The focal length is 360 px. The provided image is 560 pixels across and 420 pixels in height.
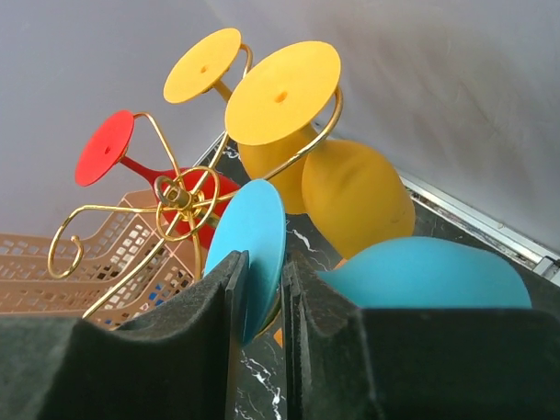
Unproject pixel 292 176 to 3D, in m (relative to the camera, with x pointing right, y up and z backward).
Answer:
(0.010, 0.026, -0.285)

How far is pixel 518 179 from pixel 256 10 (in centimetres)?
37.7

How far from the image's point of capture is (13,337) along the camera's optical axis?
32 millimetres

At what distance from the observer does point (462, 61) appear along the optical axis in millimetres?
267

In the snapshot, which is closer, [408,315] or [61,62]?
[408,315]

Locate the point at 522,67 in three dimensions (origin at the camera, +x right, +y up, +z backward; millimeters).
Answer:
(157, 92, -232)

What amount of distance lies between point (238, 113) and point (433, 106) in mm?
219

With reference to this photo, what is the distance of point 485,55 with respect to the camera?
0.246 meters

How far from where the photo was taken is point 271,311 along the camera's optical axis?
4.94 inches

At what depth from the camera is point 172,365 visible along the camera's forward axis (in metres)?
0.049

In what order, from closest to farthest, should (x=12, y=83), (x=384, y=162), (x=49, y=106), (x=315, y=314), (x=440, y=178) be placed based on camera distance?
(x=315, y=314), (x=384, y=162), (x=440, y=178), (x=12, y=83), (x=49, y=106)

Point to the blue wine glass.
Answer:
(428,273)

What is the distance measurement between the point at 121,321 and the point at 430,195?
50.9 cm

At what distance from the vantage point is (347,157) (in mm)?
259

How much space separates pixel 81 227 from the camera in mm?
768

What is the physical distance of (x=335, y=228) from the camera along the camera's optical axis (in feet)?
0.931

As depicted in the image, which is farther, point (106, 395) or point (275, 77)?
point (275, 77)

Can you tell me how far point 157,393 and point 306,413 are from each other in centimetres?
3.2
